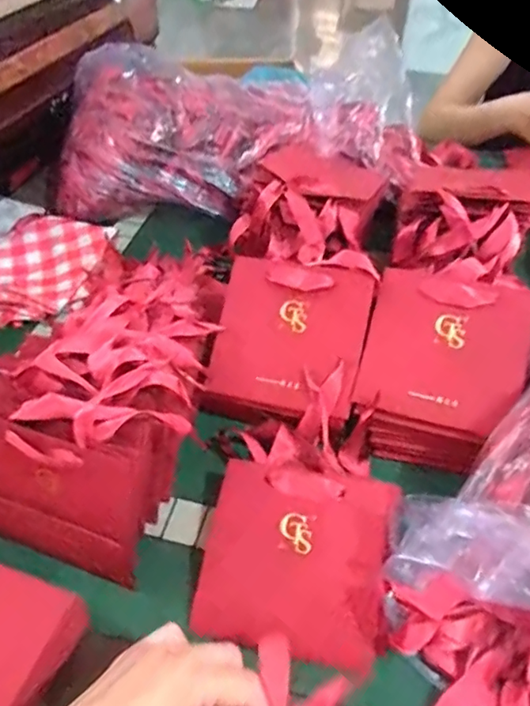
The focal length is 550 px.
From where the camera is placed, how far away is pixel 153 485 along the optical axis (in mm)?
464

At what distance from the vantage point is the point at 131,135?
0.713 m

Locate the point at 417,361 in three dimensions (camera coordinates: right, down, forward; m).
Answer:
(0.139, 0.008, 0.505)

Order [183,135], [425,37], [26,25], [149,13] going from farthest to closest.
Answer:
1. [425,37]
2. [149,13]
3. [183,135]
4. [26,25]

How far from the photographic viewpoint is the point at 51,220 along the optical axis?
728 mm

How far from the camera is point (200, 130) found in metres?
0.759

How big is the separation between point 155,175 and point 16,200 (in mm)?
237

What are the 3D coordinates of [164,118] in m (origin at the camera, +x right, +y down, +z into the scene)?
(-0.135, -0.317, 0.745)

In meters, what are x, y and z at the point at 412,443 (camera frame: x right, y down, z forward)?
(0.134, 0.083, 0.502)

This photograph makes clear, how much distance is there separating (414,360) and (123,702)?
353 mm

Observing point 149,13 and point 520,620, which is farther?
point 149,13

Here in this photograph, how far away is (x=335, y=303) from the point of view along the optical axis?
0.524 m

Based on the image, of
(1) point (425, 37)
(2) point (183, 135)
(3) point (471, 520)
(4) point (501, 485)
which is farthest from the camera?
(1) point (425, 37)

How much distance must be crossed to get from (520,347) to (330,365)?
0.550ft

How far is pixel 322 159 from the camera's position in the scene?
728mm

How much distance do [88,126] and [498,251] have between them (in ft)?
1.753

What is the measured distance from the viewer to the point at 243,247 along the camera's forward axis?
0.638 metres

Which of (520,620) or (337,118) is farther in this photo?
(337,118)

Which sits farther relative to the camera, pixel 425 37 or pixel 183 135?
pixel 425 37

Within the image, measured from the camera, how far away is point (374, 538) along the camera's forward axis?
44.0 centimetres

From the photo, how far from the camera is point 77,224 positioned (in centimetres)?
71.1

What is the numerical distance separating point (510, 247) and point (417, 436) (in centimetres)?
24.9

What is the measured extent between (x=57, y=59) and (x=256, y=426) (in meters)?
0.561
